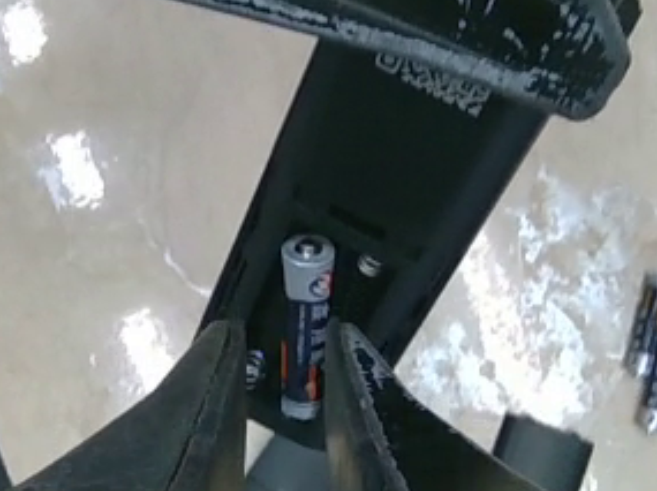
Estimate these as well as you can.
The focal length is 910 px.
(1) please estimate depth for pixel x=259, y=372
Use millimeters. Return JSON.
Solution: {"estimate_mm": 181}
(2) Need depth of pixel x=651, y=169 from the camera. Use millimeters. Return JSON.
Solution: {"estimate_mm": 392}
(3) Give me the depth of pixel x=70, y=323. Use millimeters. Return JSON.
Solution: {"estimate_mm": 398}
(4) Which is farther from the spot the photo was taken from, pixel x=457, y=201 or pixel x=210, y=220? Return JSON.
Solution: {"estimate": "pixel x=210, y=220"}
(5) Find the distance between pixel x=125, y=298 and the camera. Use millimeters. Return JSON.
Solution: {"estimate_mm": 398}
